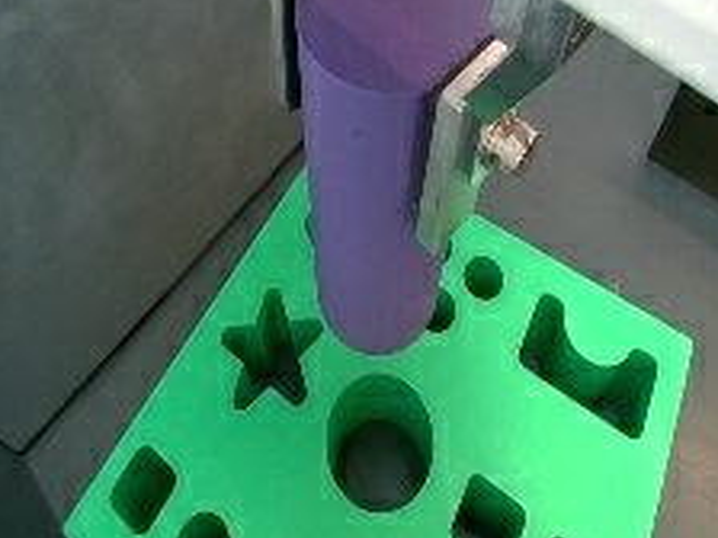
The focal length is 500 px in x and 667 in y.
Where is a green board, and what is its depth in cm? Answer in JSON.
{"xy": [540, 408], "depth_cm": 24.7}
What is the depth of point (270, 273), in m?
0.294
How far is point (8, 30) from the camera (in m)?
0.297
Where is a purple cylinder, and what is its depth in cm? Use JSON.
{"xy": [383, 20], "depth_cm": 13.2}
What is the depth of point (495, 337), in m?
0.265
